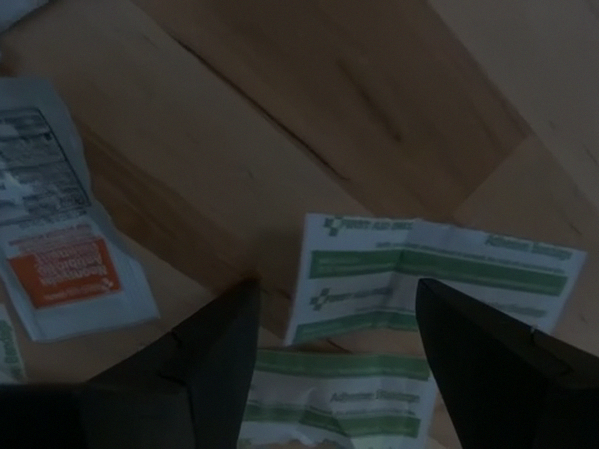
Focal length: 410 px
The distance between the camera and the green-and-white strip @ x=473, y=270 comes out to 4.6 in.
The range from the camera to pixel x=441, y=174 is 4.1 in.
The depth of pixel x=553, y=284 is 4.8 in.
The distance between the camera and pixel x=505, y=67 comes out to 3.8 in.
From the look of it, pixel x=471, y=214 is 4.3 in from the camera.
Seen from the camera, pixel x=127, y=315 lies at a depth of 4.2 in.
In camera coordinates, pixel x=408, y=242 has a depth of 4.3 in.
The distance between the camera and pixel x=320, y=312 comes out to 4.5 in.
